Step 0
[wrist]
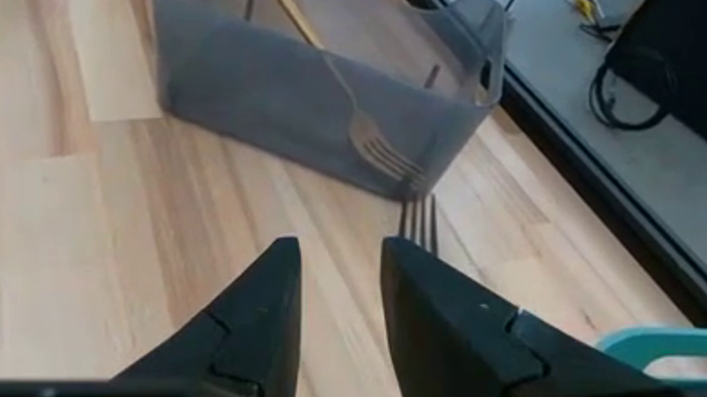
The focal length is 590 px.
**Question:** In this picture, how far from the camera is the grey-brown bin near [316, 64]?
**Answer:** About 0.297 m.

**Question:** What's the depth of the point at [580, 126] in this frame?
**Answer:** About 2.031 m.

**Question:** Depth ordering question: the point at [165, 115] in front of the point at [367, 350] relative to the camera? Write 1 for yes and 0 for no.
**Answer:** 0

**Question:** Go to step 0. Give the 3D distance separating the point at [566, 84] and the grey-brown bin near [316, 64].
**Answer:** About 2.094 m.

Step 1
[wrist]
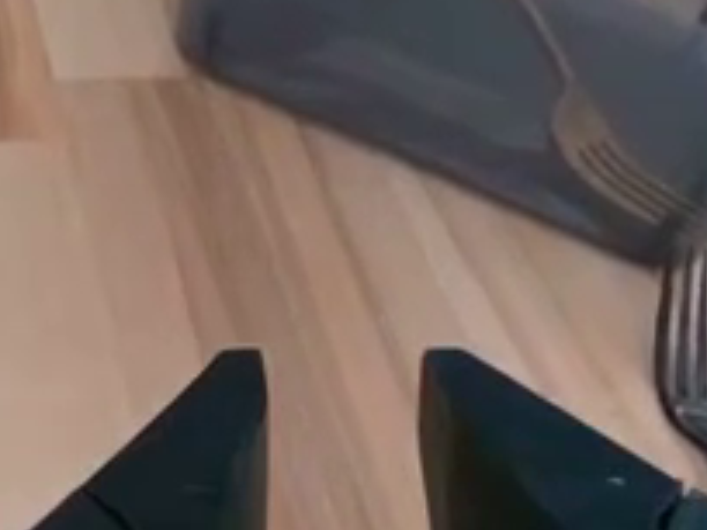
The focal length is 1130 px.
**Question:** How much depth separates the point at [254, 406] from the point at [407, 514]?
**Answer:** About 0.169 m.

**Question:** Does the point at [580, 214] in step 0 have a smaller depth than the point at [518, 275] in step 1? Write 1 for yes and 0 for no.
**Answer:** 0

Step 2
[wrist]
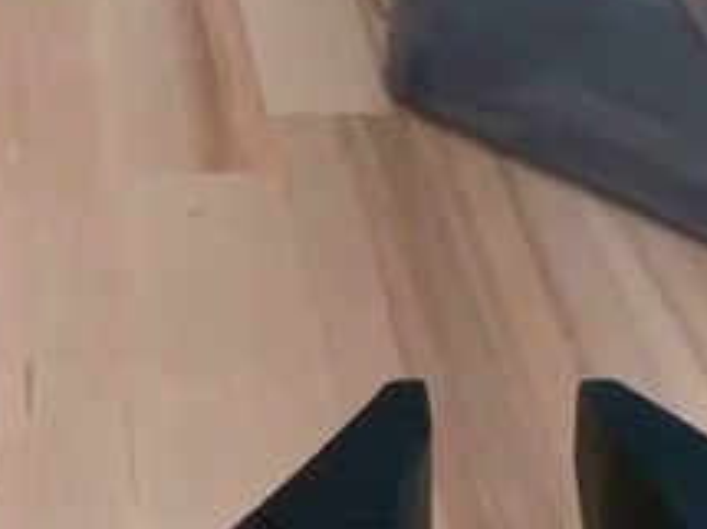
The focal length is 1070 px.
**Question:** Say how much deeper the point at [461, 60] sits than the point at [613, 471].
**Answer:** About 0.234 m.

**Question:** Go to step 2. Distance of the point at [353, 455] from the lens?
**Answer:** About 0.087 m.

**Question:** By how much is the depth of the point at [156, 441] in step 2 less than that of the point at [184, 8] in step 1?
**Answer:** 0.085 m.

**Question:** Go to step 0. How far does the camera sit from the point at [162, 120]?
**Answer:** About 0.339 m.

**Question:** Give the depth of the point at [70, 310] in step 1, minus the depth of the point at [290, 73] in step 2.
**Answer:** -0.083 m.

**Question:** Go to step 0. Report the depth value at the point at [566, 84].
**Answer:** About 2.203 m.

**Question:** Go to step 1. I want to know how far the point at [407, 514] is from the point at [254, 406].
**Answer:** About 0.176 m.

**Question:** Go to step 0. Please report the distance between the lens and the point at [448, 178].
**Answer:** About 0.379 m.

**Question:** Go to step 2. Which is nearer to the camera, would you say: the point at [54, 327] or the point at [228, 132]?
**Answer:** The point at [54, 327].

